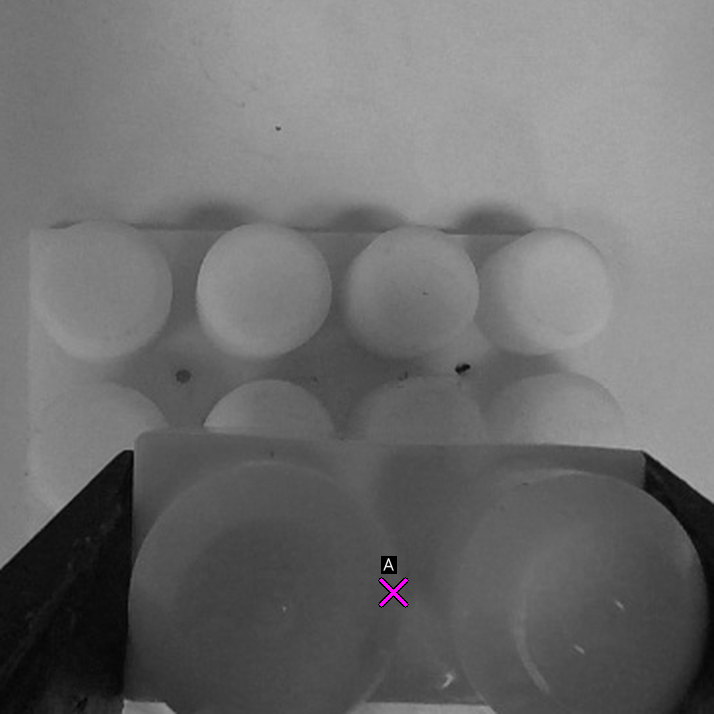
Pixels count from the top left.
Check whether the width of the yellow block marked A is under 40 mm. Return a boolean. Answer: True
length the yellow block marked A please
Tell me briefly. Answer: Approximately 56 mm.
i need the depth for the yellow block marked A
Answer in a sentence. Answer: I'd say 75 mm.
